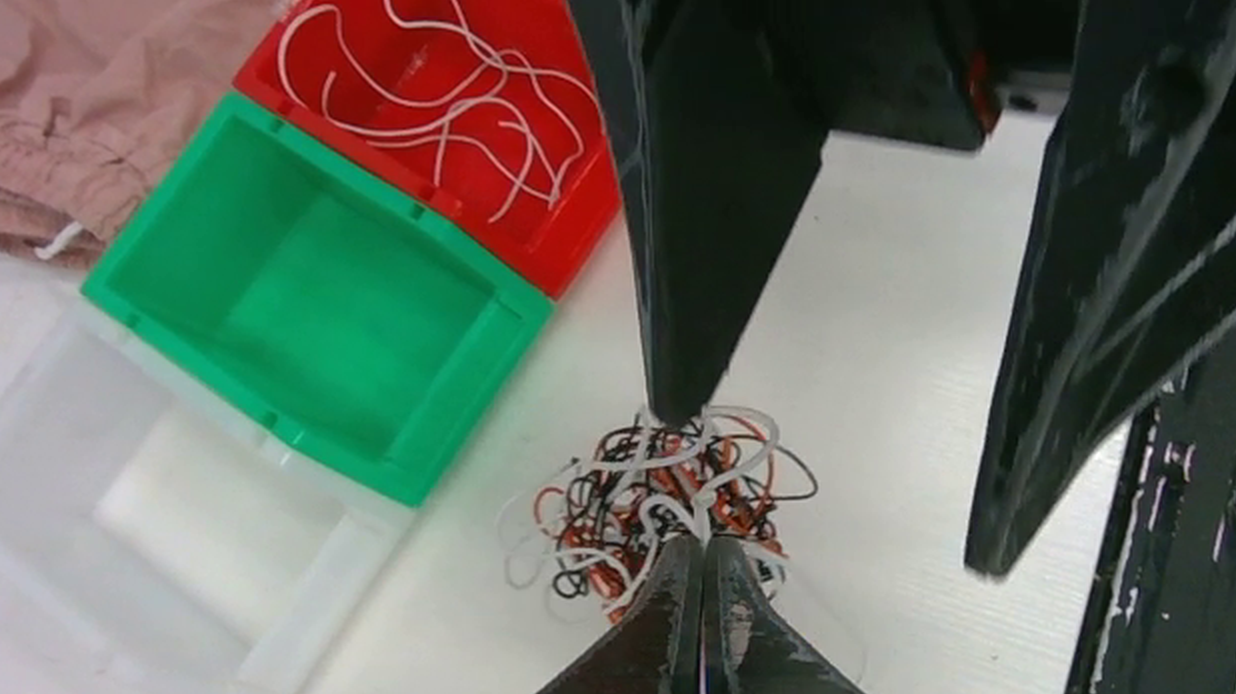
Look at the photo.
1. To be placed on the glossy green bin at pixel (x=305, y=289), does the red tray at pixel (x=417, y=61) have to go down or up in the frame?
down
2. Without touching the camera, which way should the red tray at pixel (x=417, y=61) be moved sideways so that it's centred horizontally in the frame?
right
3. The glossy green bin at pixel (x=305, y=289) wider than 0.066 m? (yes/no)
Yes.
